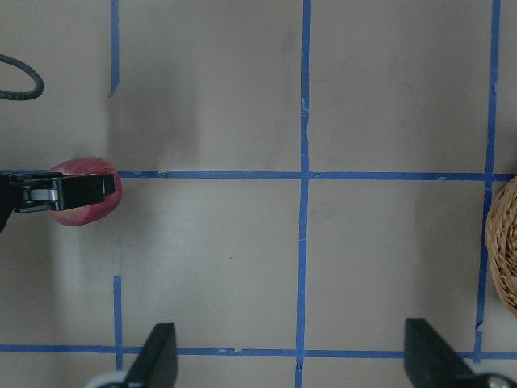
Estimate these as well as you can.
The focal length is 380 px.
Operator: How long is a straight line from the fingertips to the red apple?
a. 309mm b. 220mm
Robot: a
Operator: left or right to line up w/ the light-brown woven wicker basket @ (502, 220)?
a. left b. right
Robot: b
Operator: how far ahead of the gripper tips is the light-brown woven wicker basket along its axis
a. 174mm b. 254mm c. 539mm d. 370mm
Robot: b
